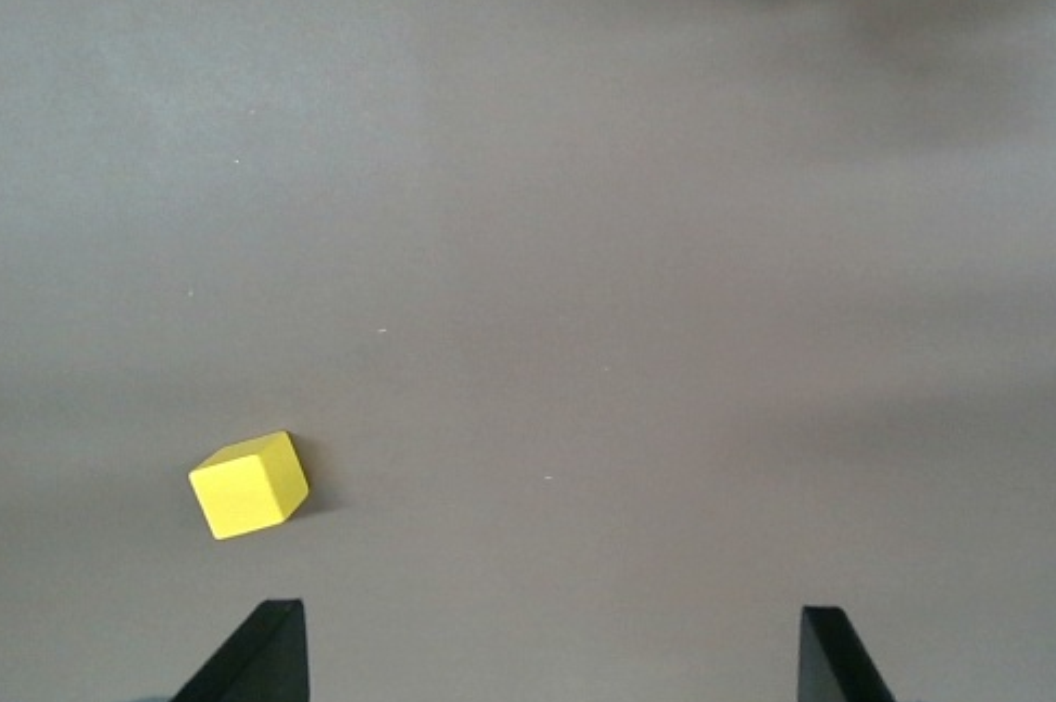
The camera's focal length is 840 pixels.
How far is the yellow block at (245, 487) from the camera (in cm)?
52.1
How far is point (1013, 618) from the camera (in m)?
0.60
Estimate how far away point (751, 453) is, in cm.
57.9
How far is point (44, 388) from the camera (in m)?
0.57
